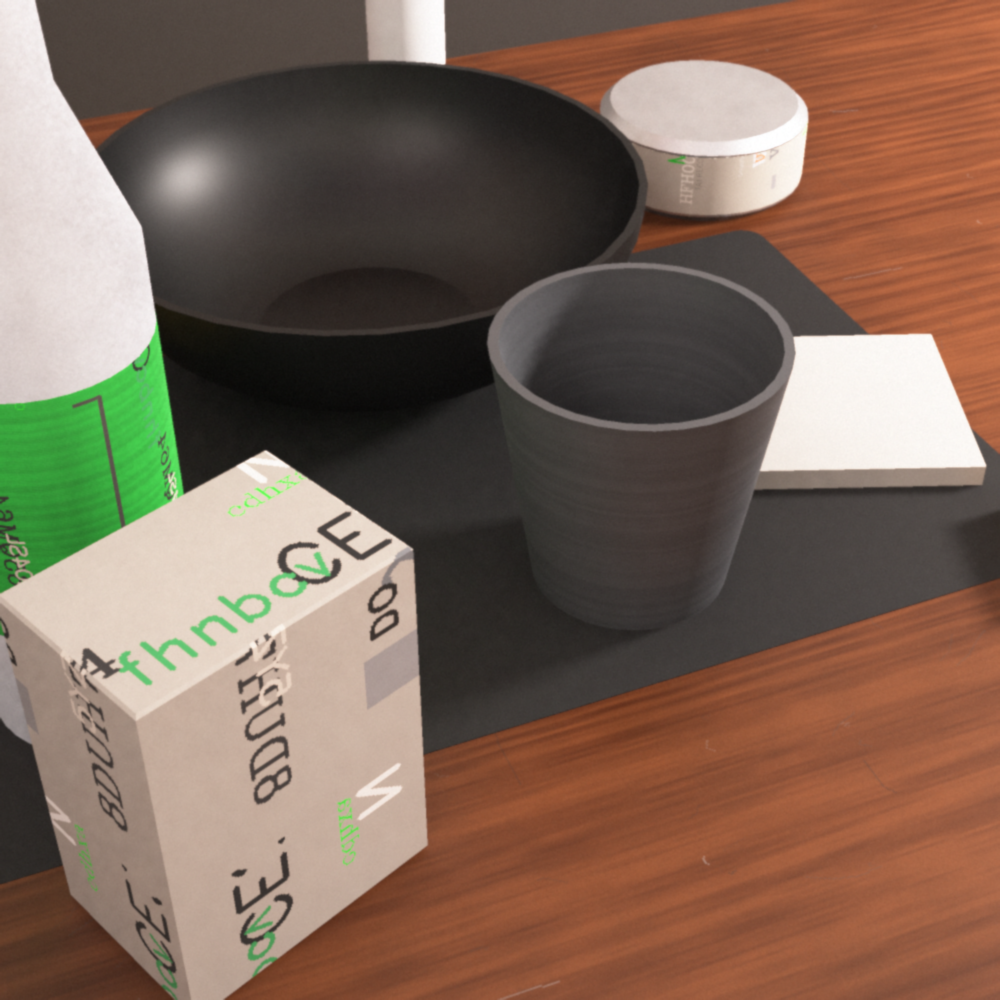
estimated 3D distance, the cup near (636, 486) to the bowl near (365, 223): 0.253 m
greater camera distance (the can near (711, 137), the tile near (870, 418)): The can
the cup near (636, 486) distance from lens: 0.444 m
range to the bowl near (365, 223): 0.657 m
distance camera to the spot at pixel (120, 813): 0.357 m
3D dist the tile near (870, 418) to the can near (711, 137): 0.160 m
